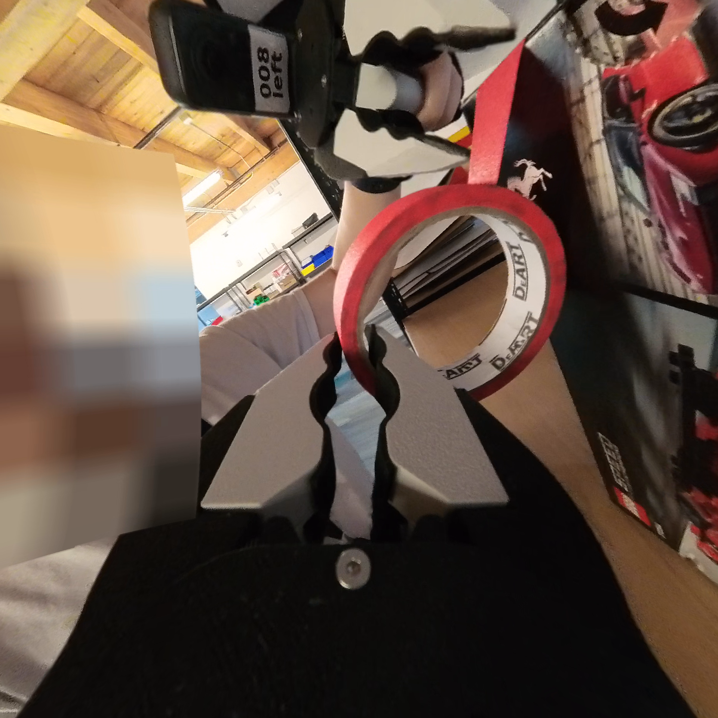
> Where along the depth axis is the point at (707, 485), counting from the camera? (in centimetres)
12.0 centimetres
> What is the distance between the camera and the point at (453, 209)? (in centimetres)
10.6 centimetres
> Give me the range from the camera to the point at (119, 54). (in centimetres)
240.4 centimetres
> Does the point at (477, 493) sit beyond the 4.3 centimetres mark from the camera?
yes
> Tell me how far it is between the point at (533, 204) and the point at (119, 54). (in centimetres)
384.8 centimetres
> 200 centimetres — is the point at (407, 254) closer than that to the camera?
yes
